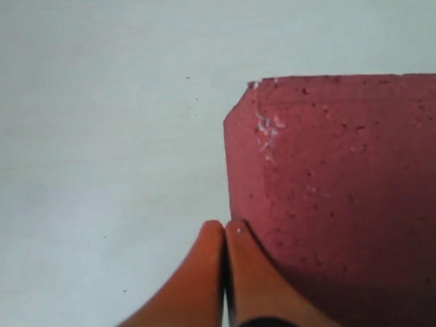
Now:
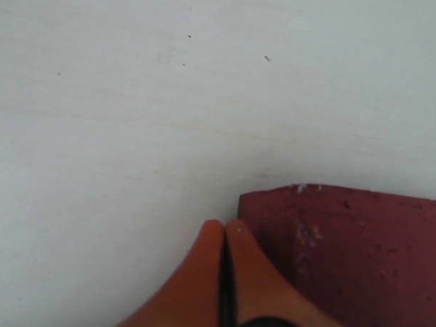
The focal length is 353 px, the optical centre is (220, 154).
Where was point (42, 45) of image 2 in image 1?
[113, 129]
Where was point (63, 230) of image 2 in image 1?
[135, 215]
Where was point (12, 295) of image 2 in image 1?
[117, 248]
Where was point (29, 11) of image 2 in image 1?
[105, 114]
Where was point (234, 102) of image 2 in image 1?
[216, 132]
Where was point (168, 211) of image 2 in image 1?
[186, 198]
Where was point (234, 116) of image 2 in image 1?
[217, 140]
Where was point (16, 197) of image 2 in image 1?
[112, 203]
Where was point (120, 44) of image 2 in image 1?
[149, 118]
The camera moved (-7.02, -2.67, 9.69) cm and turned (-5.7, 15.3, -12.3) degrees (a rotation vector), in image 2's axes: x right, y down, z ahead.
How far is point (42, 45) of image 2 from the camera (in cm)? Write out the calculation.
In image 1: (113, 129)
Lens distortion: small
Without the rotation = (113, 129) rotated by (5.7, -15.3, 12.3) degrees = (9, 51)
Shift in x = 9 − 42 = -33 px
Pixels from centre = 9 − 220 = -211 px
Depth = (focal length × move right − pixels from centre × move ahead) ÷ shift = (353 × (-7.02) − (-211) × 9.69) ÷ (-33) = (-2478.06 − (-2044.59)) ÷ (-33) = -433.47 ÷ (-33) = 13.1 cm
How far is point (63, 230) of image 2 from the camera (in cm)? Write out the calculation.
In image 1: (135, 215)
Lens distortion: small
Without the rotation = (135, 215) rotated by (5.7, -15.3, 12.3) degrees = (19, 152)
Shift in y = 152 − 230 = -78 px
Pixels from centre = 152 − 154 = -2 px
Depth = (focal length × move down − pixels from centre × move ahead) ÷ shift = (353 × (-2.67) − (-2) × 9.69) ÷ (-78) = (-942.51 − (-19.38)) ÷ (-78) = -923.13 ÷ (-78) = 11.8 cm
